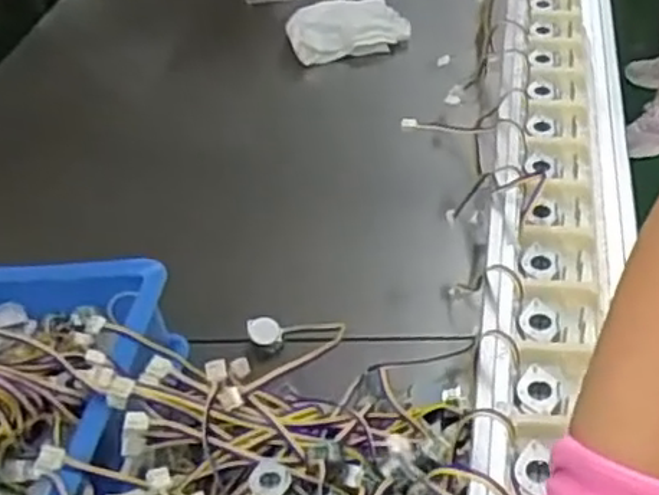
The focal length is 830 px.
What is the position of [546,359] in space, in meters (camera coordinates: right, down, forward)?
(0.124, 0.064, 0.462)

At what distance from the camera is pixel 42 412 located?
0.58m

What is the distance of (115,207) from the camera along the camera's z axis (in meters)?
2.03

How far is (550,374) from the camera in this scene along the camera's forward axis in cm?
45.1

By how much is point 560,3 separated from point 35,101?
4.130ft

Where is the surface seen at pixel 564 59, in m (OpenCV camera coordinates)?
(0.203, -0.163, 0.694)

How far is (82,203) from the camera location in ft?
6.56

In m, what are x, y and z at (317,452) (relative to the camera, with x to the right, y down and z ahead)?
(-0.006, 0.126, 0.518)

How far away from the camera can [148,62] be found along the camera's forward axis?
170.5 centimetres

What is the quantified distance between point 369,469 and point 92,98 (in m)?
1.40

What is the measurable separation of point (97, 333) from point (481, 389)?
288 mm

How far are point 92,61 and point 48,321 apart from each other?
1.09 meters

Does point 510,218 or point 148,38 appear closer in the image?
point 510,218

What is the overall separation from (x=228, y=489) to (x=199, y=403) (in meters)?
0.06

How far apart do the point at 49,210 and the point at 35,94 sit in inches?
13.26

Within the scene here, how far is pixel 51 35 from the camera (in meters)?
1.61

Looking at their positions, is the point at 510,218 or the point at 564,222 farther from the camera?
the point at 510,218

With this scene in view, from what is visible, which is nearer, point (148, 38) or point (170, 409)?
point (170, 409)

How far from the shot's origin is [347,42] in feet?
3.46

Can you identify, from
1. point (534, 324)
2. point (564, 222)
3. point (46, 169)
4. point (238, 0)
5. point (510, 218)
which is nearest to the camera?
point (534, 324)

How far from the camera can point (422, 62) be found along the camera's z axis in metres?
1.07

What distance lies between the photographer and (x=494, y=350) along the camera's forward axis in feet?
1.61

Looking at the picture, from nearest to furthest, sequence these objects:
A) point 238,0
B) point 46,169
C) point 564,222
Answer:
point 564,222 → point 238,0 → point 46,169
